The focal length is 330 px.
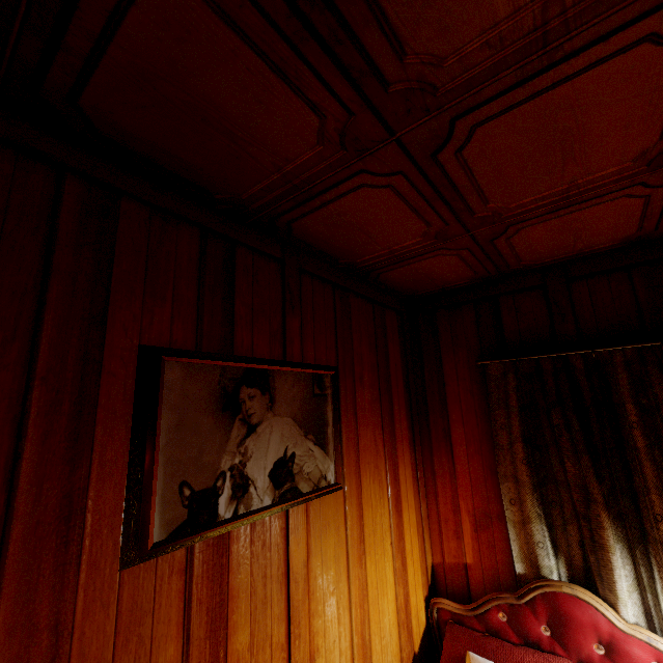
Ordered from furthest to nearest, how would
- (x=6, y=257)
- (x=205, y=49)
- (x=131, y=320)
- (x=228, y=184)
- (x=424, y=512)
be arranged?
(x=424, y=512) > (x=228, y=184) > (x=131, y=320) > (x=6, y=257) > (x=205, y=49)

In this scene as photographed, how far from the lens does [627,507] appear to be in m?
1.79

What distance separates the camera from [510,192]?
4.61ft

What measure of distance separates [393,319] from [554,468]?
139 cm

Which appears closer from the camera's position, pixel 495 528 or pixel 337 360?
pixel 337 360

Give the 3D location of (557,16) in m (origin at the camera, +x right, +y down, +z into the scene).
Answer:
(0.52, -0.73, 0.76)

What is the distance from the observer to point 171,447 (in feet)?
3.58

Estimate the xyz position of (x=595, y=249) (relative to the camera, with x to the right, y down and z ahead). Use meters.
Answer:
(1.58, -0.49, 1.99)

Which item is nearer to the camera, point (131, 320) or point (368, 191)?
point (131, 320)

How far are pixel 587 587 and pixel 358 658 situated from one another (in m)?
1.31

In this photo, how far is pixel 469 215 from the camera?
156cm

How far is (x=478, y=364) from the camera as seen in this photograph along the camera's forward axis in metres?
2.34

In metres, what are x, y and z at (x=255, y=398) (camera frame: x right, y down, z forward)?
(-0.32, 0.28, 1.39)

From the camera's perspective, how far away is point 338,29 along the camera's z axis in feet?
2.53

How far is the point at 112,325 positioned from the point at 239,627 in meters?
1.13

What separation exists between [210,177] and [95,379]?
80 centimetres

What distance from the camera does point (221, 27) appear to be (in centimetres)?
75

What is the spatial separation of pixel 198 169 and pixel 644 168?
1.70 meters

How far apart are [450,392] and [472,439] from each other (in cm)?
35

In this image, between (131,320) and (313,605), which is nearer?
(131,320)

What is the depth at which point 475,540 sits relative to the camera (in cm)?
225

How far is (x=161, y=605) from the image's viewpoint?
39.3 inches

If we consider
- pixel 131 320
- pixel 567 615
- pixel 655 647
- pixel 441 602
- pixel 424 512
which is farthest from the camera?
pixel 424 512
